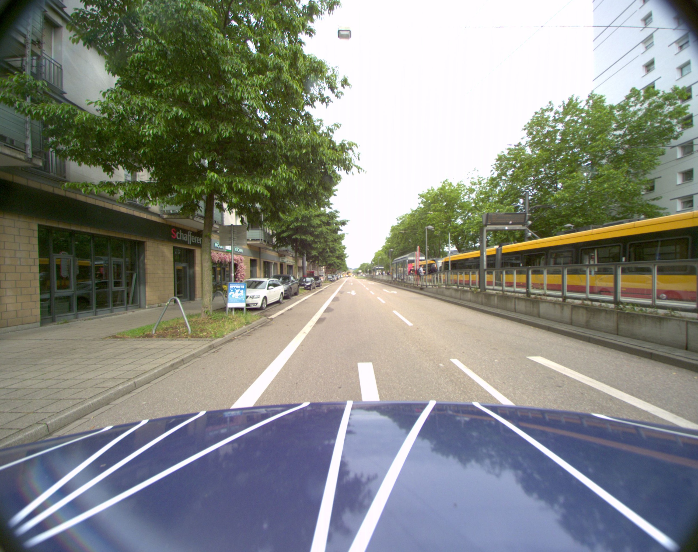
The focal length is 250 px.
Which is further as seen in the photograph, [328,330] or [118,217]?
[118,217]

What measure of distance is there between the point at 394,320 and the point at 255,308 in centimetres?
620

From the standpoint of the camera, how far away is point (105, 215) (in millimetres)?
8825

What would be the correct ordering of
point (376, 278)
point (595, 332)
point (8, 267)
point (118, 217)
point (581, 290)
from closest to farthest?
point (595, 332)
point (8, 267)
point (118, 217)
point (581, 290)
point (376, 278)

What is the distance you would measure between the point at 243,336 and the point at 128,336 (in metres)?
2.83

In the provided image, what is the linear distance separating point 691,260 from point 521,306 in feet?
20.0

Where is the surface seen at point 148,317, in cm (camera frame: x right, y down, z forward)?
(-784, 150, 952)

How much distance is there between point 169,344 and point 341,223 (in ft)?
62.4

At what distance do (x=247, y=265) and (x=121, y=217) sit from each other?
39.2 ft

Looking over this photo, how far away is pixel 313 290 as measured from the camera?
26.2 meters

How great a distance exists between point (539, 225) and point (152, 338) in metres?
38.9

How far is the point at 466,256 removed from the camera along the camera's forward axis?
2393 centimetres

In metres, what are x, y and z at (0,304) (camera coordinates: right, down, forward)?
(-8.97, 0.67, 6.29)

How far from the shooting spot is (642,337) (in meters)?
4.42

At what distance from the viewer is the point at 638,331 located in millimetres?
4455

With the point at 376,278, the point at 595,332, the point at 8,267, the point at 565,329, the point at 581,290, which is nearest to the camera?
the point at 595,332

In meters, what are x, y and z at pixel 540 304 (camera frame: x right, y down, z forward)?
(5.36, 0.72, 6.92)

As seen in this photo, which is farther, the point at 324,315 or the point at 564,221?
the point at 564,221

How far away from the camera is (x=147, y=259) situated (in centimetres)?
1080

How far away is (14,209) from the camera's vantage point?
6421mm

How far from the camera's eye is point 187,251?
13988mm

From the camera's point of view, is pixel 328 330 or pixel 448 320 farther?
pixel 448 320

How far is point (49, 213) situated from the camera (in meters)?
7.17
